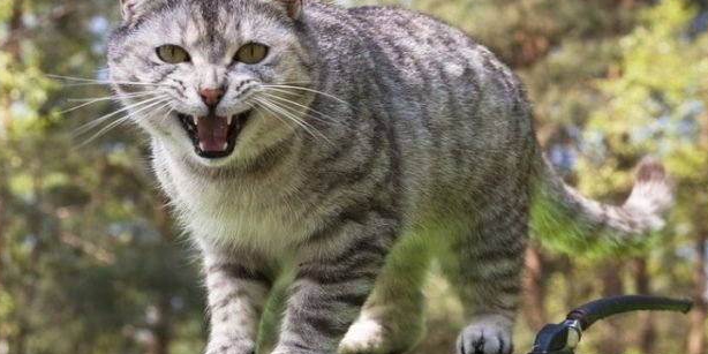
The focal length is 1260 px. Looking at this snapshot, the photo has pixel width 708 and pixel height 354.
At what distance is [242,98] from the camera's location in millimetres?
3031

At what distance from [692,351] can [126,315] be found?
30.7ft

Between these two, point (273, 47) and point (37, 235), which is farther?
point (37, 235)

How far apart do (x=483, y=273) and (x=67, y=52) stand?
18.5m

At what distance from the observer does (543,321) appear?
19649 millimetres

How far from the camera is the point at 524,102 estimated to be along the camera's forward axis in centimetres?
429

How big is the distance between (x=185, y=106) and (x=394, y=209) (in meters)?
0.63

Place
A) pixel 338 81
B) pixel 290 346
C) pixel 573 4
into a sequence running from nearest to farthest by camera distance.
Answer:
pixel 290 346, pixel 338 81, pixel 573 4

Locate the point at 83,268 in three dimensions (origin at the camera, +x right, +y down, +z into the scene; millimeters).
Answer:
(-4447, 1497, 20516)

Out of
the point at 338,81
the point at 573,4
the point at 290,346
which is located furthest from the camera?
the point at 573,4

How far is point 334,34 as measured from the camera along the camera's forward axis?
3.62 metres

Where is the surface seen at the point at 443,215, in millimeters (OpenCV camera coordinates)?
(268, 115, 3796)

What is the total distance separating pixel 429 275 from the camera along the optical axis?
4.11 metres

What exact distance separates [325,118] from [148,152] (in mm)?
858

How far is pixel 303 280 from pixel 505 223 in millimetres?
915

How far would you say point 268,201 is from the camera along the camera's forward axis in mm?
3266

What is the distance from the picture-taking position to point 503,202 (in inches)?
152

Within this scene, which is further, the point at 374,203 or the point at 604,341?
the point at 604,341

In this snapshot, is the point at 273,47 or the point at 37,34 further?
the point at 37,34

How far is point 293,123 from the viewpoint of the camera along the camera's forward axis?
10.4 ft

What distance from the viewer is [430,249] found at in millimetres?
3927

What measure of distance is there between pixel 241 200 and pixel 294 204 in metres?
0.15

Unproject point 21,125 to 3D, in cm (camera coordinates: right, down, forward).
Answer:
(-437, -68, 1642)
